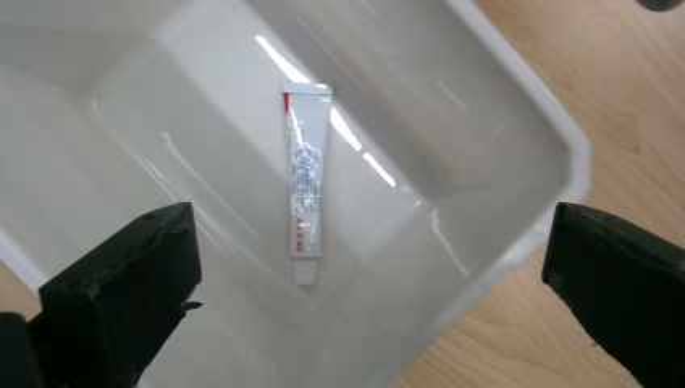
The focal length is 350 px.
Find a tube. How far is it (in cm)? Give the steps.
Pixel: (304, 178)
Edge pixels: (307, 83), (307, 283)
Apparent span = 283 − 83 = 200 px
True span ≈ 14.0 cm
Distance = focal length × true span / apparent span = 350 × 14.0 / 200 = 24.5 cm
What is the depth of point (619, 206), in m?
0.259
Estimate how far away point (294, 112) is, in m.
0.247
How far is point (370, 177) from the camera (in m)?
0.250
